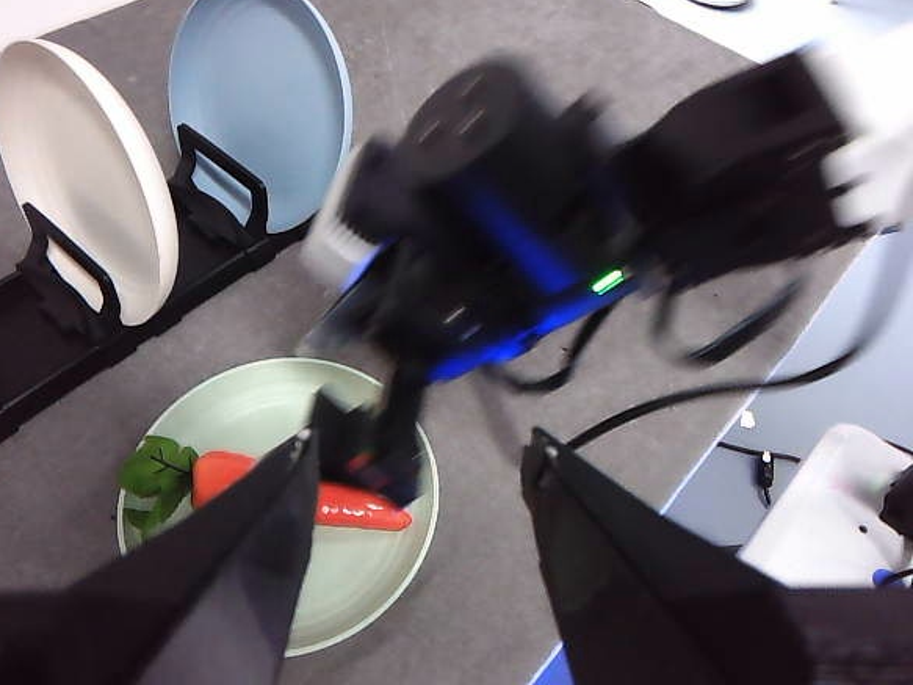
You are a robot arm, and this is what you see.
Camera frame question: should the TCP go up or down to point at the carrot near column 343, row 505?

Go down.

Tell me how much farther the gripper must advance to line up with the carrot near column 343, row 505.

Roughly 271mm ahead of the tips.

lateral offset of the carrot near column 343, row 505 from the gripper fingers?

51mm to the left.

